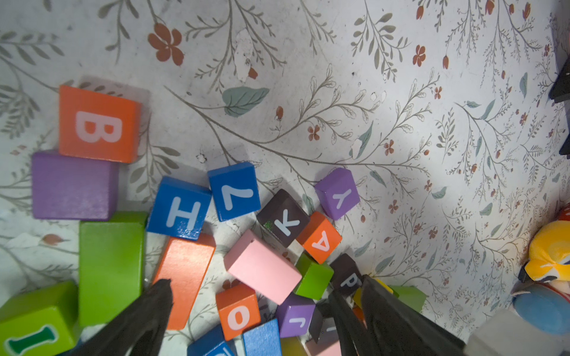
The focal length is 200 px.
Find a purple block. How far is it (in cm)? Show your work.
Pixel: (74, 184)
Edge pixels: (73, 219), (75, 157)
Span in pixels = sqrt((75 - 73)**2 + (219 - 157)**2) = 62 px
Physical span ~ 2.9 cm
Depth = focal length * physical span / span in pixels = 200 * 2.9 / 62 = 9.4 cm
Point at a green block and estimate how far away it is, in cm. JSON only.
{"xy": [111, 241], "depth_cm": 10.8}
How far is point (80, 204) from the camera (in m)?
0.100
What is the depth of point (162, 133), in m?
0.119
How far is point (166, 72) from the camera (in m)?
0.114
